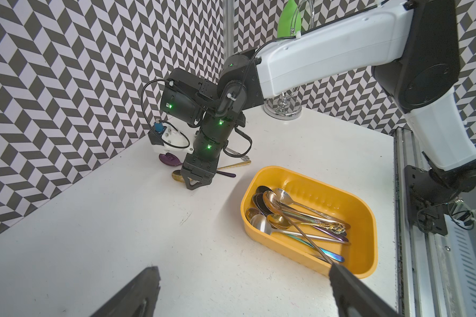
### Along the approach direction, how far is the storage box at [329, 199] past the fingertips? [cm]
Approx. 26.1 cm

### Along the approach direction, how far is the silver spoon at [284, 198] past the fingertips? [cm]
Approx. 27.3 cm

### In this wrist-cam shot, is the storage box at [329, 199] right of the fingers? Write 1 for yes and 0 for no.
1

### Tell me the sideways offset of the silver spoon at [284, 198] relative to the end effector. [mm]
Right: 122 mm

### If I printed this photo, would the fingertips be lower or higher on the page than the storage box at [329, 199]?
Lower

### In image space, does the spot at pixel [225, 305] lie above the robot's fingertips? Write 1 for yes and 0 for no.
0

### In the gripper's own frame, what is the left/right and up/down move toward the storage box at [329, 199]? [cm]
Right: 21.6 cm; down: 15.4 cm

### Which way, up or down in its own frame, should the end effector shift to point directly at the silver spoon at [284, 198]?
Down

